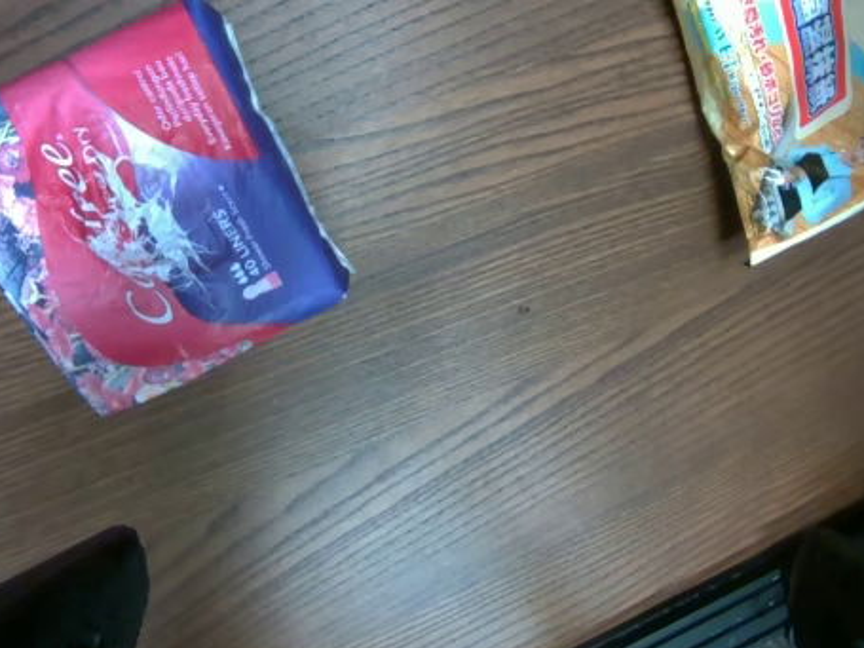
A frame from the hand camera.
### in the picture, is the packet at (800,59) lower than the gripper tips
no

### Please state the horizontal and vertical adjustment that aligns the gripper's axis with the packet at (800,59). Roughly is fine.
right: 182 millimetres, up: 65 millimetres

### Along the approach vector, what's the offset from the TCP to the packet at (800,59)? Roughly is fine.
287 millimetres

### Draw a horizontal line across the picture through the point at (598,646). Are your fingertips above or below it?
above

